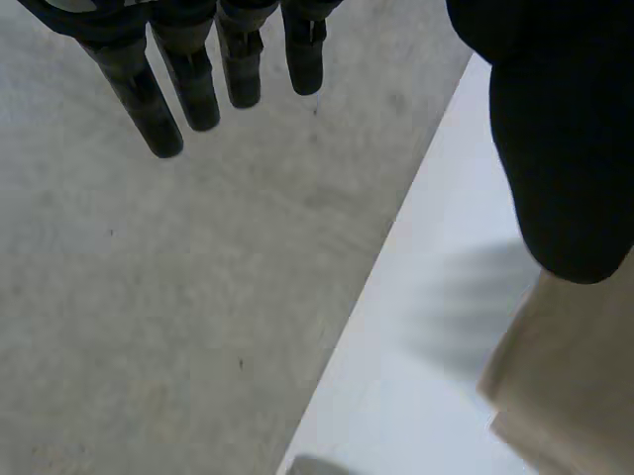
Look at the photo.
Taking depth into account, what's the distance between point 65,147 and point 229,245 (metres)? 0.236 metres
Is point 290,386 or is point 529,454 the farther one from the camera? point 290,386
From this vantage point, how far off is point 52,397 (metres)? 0.448 metres
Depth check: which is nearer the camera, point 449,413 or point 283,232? point 449,413
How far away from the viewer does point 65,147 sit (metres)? 0.482 metres
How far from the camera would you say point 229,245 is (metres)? 0.502 metres
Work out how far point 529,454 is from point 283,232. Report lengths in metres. 0.399 metres
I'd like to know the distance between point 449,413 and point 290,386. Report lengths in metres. 0.320 metres
